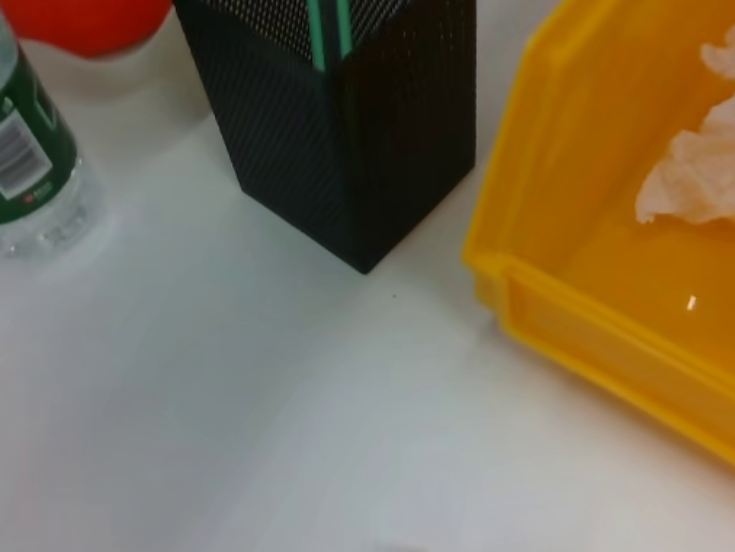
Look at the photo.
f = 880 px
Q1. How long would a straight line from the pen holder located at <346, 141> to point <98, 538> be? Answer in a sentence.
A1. It comes to 15.5cm.

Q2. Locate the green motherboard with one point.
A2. I don't see the green motherboard anywhere in the frame.

